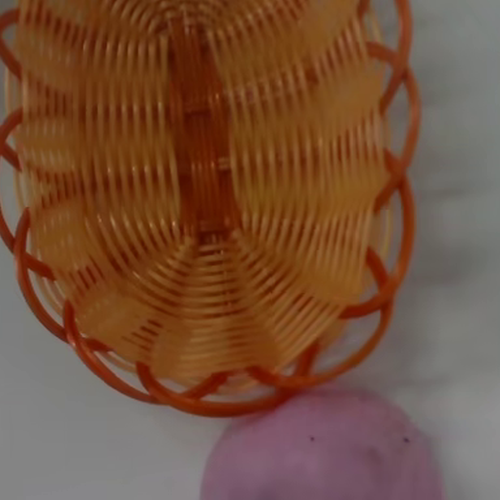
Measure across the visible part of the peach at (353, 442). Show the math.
Real size ≈ 5.5 cm
Opposite edges: (216, 442), (429, 442)
Size in pixels = 429 − 216 = 213 px
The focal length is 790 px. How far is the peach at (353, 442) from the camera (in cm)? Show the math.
Depth = focal length × real size / size in pixels = 790 × 5.5 / 213 = 20.4 cm
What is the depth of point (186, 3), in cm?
26.5
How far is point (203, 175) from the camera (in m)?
0.251
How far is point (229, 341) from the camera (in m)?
0.225
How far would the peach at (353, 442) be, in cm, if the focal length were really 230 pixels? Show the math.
Depth = focal length × real size / size in pixels = 230 × 5.5 / 213 = 5.9 cm
